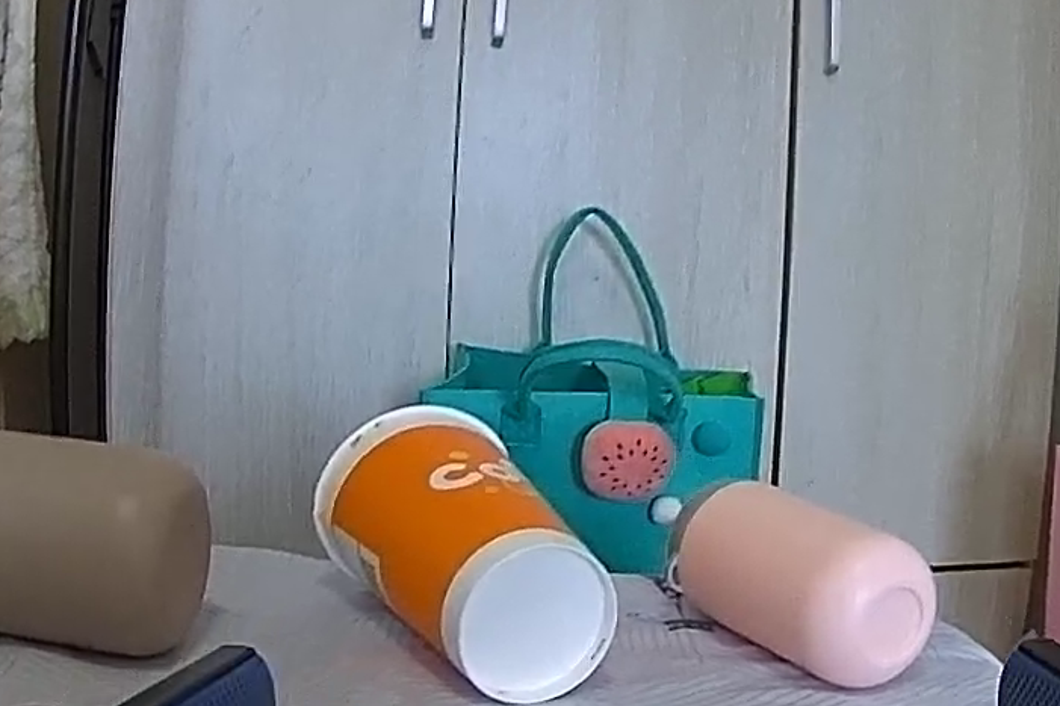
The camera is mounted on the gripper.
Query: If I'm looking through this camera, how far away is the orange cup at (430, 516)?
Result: 39.3 cm
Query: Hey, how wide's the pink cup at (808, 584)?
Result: 5.6 cm
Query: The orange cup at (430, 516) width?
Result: 6.6 cm
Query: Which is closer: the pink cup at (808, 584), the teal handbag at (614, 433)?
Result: the pink cup
